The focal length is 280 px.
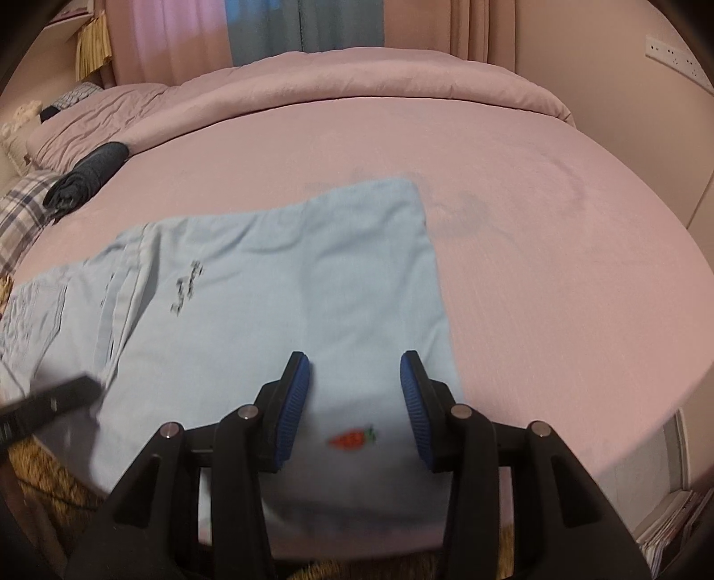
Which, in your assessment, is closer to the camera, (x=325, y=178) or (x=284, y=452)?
(x=284, y=452)

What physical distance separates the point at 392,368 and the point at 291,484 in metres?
0.07

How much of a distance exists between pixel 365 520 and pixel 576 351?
0.439 feet

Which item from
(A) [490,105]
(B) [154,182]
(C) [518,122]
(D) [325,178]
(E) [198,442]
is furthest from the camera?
(A) [490,105]

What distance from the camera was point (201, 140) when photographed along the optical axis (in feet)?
1.34

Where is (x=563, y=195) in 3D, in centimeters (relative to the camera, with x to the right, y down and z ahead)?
(21.4, -10.1, 20.9)

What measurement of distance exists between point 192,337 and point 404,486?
0.437ft

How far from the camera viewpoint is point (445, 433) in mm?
70

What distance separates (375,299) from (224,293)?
0.296ft

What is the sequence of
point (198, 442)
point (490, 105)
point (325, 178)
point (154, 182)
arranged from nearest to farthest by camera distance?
point (198, 442), point (325, 178), point (154, 182), point (490, 105)

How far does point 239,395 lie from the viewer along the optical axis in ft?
0.37

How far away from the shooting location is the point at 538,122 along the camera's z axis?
0.40m

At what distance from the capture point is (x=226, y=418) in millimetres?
70

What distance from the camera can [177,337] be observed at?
5.28 inches

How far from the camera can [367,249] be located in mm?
162

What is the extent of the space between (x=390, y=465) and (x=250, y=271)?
13.3 cm

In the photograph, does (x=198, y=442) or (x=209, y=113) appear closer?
(x=198, y=442)

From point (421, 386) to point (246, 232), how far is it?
6.18 inches

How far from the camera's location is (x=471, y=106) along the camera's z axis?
435 millimetres

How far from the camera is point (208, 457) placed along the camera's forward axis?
0.06 m

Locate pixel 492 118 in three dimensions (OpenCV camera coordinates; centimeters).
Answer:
(24.9, -32.0, 38.1)

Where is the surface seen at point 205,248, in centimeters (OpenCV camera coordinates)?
(-11.0, -3.1, 17.3)

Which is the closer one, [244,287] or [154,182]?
[244,287]
